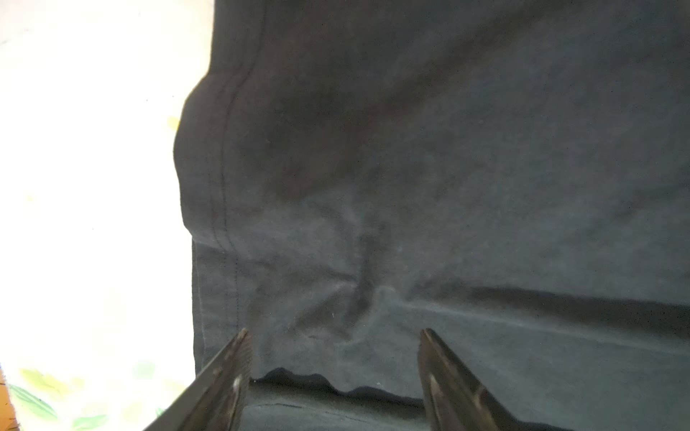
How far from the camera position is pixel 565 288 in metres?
0.134

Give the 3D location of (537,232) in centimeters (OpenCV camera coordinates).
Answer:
(10.4, 1.2, 12.5)

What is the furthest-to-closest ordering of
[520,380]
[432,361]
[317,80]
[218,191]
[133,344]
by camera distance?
[133,344], [520,380], [218,191], [317,80], [432,361]

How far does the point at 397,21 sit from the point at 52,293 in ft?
0.872

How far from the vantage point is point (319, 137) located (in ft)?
0.396

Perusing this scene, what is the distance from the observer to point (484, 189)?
0.397ft

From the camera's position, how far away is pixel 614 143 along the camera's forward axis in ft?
0.361

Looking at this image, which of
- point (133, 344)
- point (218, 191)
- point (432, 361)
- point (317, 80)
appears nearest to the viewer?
point (432, 361)

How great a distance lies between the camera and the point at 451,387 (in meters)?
0.074

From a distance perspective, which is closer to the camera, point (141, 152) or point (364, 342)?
point (141, 152)

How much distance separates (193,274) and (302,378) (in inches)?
3.95

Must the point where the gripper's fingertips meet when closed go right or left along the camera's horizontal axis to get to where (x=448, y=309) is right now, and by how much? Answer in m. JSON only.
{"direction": "right", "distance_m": 0.068}

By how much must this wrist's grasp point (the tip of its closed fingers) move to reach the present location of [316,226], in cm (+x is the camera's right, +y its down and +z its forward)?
(-1.0, -4.1, 4.1)

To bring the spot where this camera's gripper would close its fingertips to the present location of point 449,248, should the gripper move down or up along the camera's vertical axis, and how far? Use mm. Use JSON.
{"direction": "up", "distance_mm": 30}

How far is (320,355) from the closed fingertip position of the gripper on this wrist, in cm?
8.2

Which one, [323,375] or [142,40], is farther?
[323,375]

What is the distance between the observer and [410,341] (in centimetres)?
15.4

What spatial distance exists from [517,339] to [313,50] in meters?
0.188

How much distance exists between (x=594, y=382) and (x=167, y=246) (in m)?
0.276

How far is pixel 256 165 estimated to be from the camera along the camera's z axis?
127 mm

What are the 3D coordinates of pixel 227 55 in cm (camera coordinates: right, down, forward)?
(-5.1, -6.6, 11.3)

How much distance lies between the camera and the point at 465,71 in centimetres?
10.6

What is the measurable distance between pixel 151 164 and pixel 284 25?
0.098 meters

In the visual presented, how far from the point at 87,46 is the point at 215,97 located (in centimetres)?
6.4

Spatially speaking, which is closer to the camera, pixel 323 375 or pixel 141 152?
pixel 141 152

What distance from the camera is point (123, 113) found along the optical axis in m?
0.125

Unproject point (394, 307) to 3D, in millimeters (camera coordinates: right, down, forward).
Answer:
(36, 57, 147)
